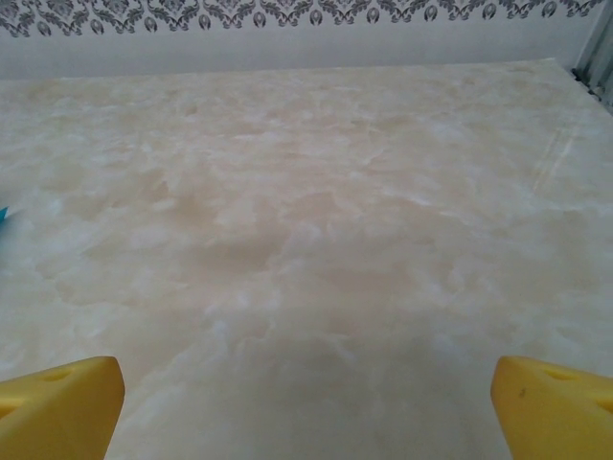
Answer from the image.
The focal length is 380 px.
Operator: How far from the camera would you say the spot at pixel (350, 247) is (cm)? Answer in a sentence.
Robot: The camera is separated from the spot at pixel (350, 247) by 23.0 centimetres.
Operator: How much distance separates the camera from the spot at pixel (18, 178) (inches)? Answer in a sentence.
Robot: Seen from the camera, the spot at pixel (18, 178) lies at a depth of 11.6 inches.
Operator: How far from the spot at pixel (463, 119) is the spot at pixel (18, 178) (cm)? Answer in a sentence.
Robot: A straight line from the spot at pixel (18, 178) to the spot at pixel (463, 119) would be 36.8 centimetres long.
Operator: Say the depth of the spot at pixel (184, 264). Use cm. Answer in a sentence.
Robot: In this image, the depth of the spot at pixel (184, 264) is roughly 22.7 centimetres.
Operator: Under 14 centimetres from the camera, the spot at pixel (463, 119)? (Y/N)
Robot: N.
